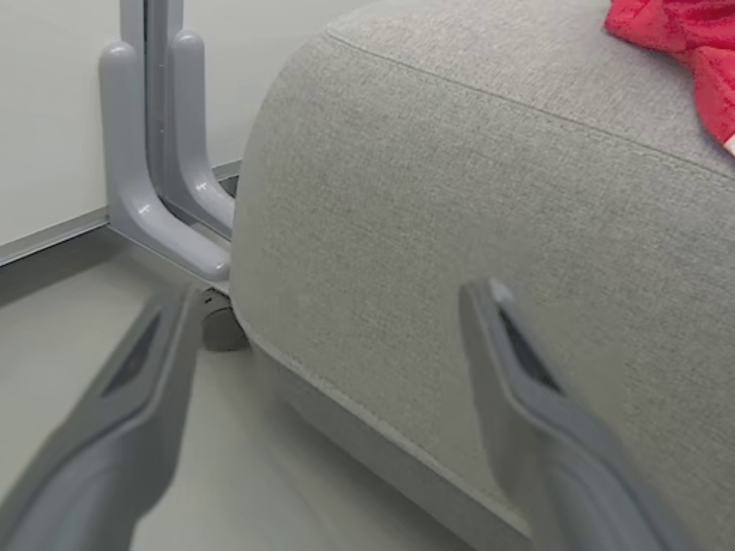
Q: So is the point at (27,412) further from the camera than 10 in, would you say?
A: yes
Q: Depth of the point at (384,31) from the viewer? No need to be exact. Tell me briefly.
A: The range from the camera to the point at (384,31) is 39 cm.
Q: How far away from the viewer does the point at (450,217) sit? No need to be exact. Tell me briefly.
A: The distance between the lens and the point at (450,217) is 34 cm.
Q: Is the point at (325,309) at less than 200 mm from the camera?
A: no
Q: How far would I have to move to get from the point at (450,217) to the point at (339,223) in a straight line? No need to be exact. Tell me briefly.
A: The point at (339,223) lies at a distance from the point at (450,217) of about 8 cm.
